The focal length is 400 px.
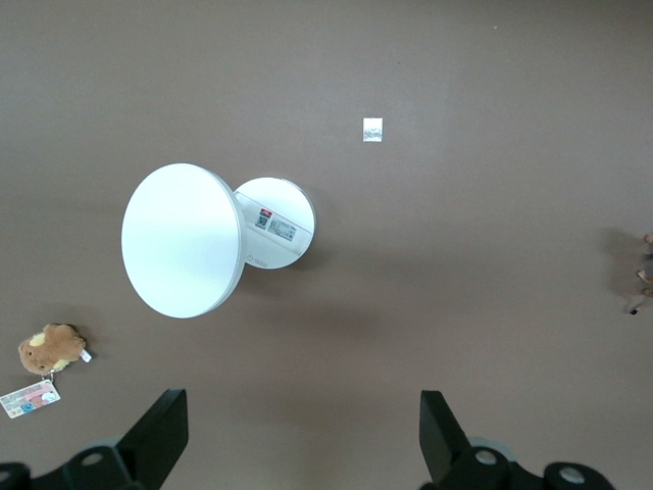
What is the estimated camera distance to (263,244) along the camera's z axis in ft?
1.658

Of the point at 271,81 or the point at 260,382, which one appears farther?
the point at 260,382

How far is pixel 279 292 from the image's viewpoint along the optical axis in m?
0.555

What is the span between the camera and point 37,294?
0.563 m

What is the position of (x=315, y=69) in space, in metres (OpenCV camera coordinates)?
(-0.018, -0.227, 0.499)

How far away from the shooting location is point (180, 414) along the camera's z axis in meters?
0.145

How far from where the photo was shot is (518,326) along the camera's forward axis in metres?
0.556

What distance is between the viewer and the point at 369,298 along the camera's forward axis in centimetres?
55.4

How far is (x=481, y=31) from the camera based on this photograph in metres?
0.487

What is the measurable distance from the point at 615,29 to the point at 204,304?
0.576 m

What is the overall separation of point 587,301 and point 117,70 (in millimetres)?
703

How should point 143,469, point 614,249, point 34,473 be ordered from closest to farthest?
point 143,469, point 614,249, point 34,473

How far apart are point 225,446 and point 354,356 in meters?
0.246

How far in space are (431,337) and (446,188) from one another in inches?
8.26

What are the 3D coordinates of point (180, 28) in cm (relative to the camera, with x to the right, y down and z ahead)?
(-18.8, -27.9, 49.3)

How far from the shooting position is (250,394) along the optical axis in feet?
1.918

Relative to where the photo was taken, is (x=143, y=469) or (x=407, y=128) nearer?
(x=143, y=469)

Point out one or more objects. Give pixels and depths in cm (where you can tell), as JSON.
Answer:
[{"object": "brown plush", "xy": [49, 350], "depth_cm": 54.8}, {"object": "lion statue", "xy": [642, 276]}]
